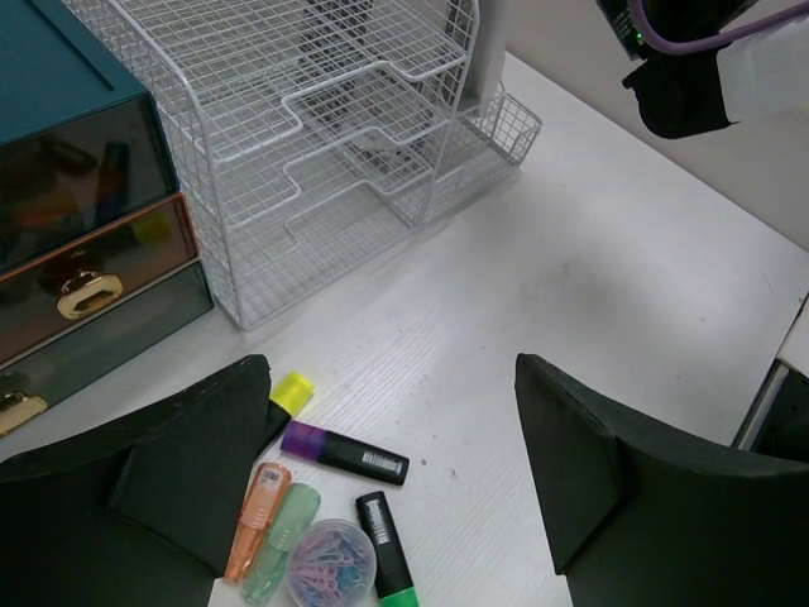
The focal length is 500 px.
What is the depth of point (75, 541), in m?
0.064
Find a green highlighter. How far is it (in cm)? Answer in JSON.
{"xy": [301, 502], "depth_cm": 37.7}
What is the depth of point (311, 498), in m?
0.380
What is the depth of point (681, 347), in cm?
52.8
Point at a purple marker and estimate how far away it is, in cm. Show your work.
Pixel: (312, 443)
Edges: (285, 435), (406, 472)
Span in pixels = sqrt((406 - 285)^2 + (472 - 435)^2) = 127 px
Real span: about 10.3 cm
Depth = focal length * real span / span in pixels = 500 * 10.3 / 127 = 40.6 cm
